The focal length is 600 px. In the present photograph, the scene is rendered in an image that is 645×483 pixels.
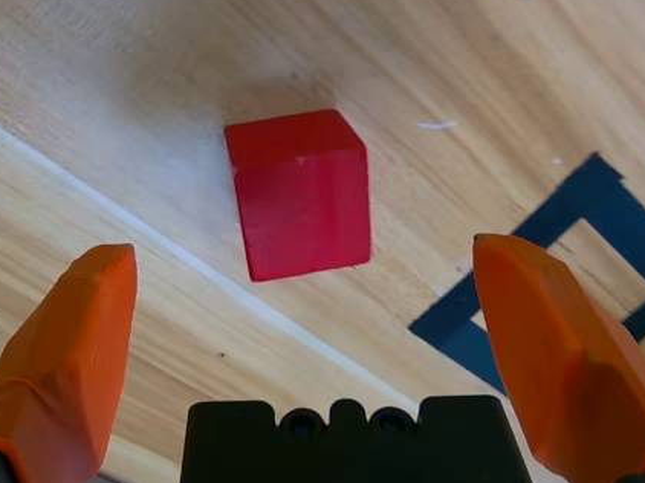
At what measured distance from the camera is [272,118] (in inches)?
8.10

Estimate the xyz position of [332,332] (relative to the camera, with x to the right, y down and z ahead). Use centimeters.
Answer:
(0.4, 3.8, 25.7)

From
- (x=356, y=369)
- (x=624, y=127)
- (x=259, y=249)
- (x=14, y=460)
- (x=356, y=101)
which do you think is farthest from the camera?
(x=356, y=369)

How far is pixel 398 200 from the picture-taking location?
0.765ft

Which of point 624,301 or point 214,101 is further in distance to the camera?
point 624,301

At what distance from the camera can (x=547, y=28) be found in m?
0.21

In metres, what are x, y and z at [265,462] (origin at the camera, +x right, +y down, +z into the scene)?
(-0.007, 0.027, 0.072)

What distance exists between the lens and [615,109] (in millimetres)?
235

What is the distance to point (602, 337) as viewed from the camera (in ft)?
0.35

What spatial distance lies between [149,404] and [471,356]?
5.71 inches

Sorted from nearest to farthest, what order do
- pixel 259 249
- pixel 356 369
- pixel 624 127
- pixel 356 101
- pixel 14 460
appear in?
pixel 14 460
pixel 259 249
pixel 356 101
pixel 624 127
pixel 356 369

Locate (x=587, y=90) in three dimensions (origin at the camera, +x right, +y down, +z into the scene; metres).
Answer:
(0.097, -0.056, 0.228)

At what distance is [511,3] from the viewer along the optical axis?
206 mm

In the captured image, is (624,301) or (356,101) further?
(624,301)

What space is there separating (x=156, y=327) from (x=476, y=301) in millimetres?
135

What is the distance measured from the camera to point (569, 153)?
24.0 centimetres

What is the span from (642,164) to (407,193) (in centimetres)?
9.8

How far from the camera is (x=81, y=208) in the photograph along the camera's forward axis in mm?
207

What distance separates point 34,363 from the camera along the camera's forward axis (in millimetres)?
94

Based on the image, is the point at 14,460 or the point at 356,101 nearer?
the point at 14,460

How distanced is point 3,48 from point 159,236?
0.267ft

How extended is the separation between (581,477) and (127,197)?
162 millimetres

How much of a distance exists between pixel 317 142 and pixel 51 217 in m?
0.10
